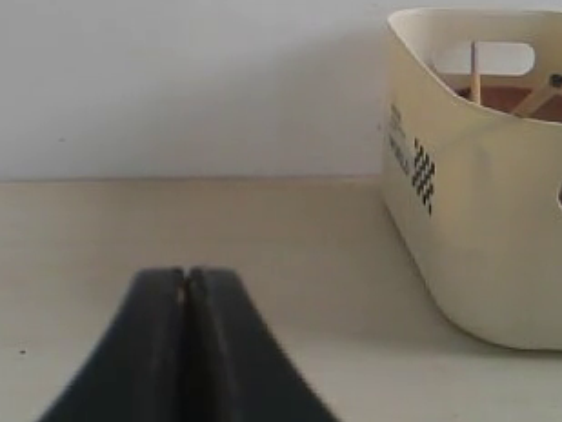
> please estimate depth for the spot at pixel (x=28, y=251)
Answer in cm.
60.0
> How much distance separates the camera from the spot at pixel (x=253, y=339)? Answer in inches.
3.9
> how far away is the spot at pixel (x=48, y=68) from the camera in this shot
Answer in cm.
64.7
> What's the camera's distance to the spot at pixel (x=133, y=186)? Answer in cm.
70.0
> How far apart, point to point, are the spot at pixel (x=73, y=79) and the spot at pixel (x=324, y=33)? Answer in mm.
193
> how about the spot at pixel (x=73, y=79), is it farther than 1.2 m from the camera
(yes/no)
No
